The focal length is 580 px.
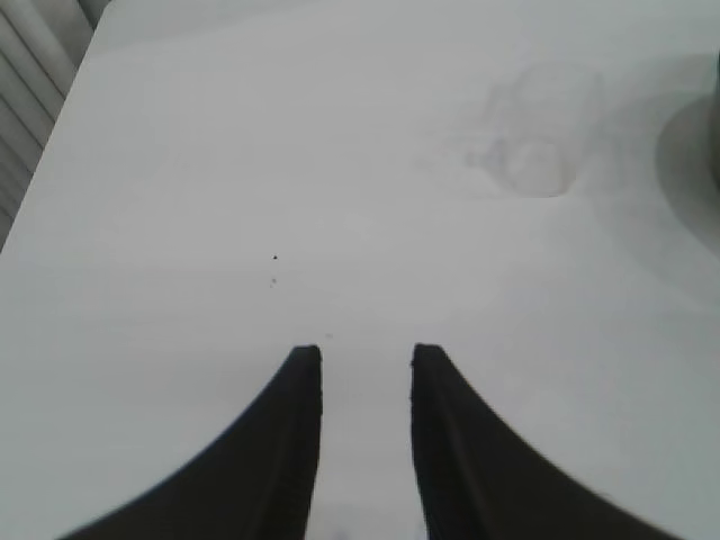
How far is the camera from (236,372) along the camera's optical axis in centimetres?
38.9

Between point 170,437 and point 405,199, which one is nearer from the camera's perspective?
point 170,437

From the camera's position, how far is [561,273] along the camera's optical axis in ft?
1.338

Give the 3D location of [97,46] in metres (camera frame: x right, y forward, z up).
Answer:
(-0.278, 0.605, 0.213)

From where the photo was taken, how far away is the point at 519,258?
0.416 m

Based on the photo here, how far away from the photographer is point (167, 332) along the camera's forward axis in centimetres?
40.9

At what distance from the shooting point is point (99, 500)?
35.7 centimetres

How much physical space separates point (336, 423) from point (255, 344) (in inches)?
3.13

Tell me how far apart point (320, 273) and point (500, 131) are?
196 millimetres

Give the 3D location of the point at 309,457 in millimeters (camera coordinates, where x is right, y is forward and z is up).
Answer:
(-10, 105, -36)

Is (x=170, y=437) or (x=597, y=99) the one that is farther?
(x=597, y=99)

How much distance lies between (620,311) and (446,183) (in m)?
0.156

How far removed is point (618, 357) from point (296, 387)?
1.085 feet

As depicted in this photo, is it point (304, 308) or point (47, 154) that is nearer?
point (304, 308)

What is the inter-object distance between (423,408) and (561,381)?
0.960ft

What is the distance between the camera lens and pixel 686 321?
0.387 m

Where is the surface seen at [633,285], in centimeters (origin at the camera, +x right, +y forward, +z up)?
(18.3, 40.2, -2.1)

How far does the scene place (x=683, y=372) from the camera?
370mm

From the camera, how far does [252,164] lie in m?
0.489

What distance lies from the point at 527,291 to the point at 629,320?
6.8 cm

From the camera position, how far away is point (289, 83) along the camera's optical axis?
0.541m
